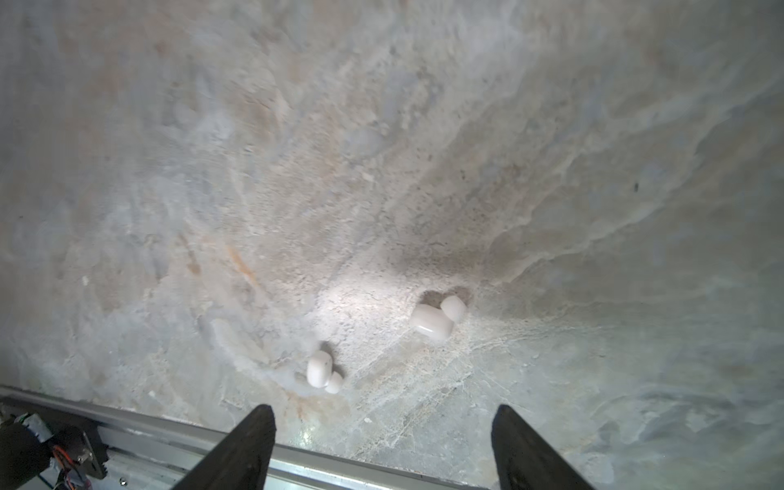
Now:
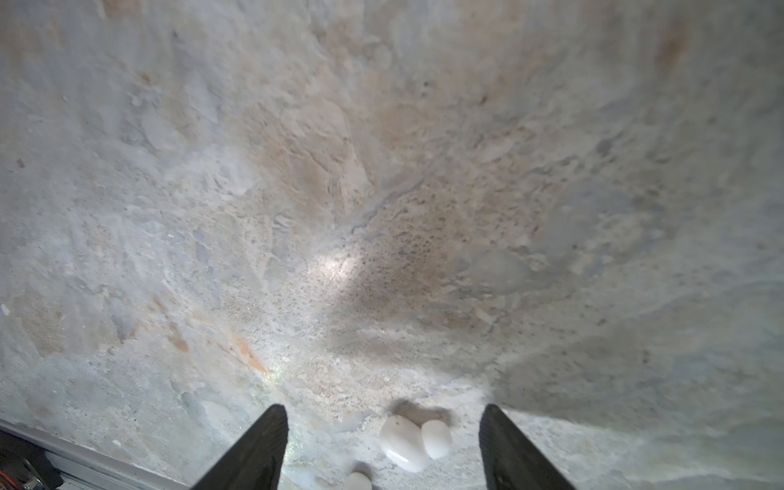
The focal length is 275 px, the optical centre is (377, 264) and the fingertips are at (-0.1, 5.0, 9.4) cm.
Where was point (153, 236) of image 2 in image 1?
[179, 184]
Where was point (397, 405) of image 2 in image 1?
[335, 272]
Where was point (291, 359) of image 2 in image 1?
[265, 255]
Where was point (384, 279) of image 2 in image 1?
[308, 169]
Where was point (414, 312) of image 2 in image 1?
[329, 188]
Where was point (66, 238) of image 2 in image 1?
[128, 204]
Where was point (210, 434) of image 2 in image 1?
[218, 354]
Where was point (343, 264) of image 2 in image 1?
[285, 167]
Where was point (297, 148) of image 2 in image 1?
[251, 99]
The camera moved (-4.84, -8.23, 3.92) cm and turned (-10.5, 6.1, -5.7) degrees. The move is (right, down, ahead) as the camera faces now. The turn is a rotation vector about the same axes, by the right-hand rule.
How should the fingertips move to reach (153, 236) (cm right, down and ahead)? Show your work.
Match in image 1: (179, 184)
Lens distortion: small
Without the rotation = (179, 184) rotated by (10.5, -6.1, 5.7) degrees = (124, 90)
Parallax in y = 90 - 236 = -146 px
Pixels from centre = 90 - 264 = -174 px
Depth = (focal length * move down - pixels from centre * move ahead) / parallax = (275 * (-8.23) - (-174) * 3.92) / (-146) = (-2263.25 - (-682.08)) / (-146) = -1581.17 / (-146) = 10.8 cm
Right of the camera = (x - centre x) * depth / focal length = (153 - 377) * 10.8 / 275 = -8.8 cm
Down from the camera = (y - centre y) * depth / focal length = (236 - 264) * 10.8 / 275 = -1.1 cm
Offset = (right, down, depth) - fingertips = (-8.8, -1.1, 10.8) - (-0.1, 5.0, 9.4) = (-8.7, -6.1, 1.4) cm
If I closed now, would that point be between the fingertips? no
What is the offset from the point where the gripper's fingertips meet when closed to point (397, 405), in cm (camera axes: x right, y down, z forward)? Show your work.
Match in image 1: (335, 272)
Lens distortion: small
Without the rotation = (335, 272) rotated by (10.5, -6.1, 5.7) degrees = (306, 215)
Parallax in y = 215 - 405 = -190 px
Pixels from centre = 215 - 264 = -49 px
Depth = (focal length * move down - pixels from centre * move ahead) / parallax = (275 * (-8.23) - (-49) * 3.92) / (-190) = (-2263.25 - (-192.08)) / (-190) = -2071.17 / (-190) = 10.9 cm
Right of the camera ≈ 0.8 cm
Down from the camera ≈ 5.2 cm
Offset = (right, down, depth) - fingertips = (0.8, 5.2, 10.9) - (-0.1, 5.0, 9.4) = (0.9, 0.2, 1.5) cm
If I closed now, would that point be between the fingertips? maybe
